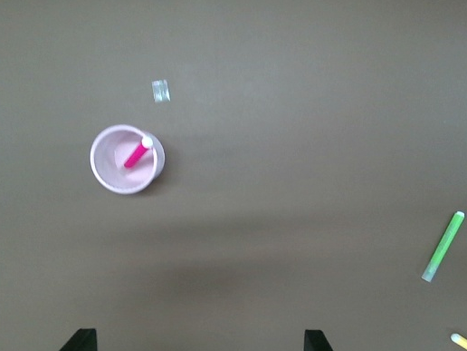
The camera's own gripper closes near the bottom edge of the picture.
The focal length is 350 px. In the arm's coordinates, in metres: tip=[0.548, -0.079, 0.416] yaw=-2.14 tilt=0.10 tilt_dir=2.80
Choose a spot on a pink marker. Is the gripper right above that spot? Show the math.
Pink marker: pixel (146, 144)
Where the gripper would land: (212, 193)
Offset right in the picture: about -0.088 m
Offset up in the picture: about 0.082 m
Picture right, in the arm's axes = (cos(yaw), sin(yaw)) = (cos(-2.14), sin(-2.14)) = (-0.539, -0.842)
Picture up, in the arm's axes = (-sin(yaw), cos(yaw)) = (0.842, -0.539)
Move = offset right * picture right + offset up * picture up = -0.088 * (-0.539, -0.842) + 0.082 * (0.842, -0.539) = (0.116, 0.030) m
Goal = tip + move = (0.548, -0.079) + (0.116, 0.030) = (0.664, -0.049) m
Distance to move = sqrt(0.116^2 + 0.030^2) = 0.120 m
Lined up (within 0.02 m)? 0.120 >= 0.02, so no
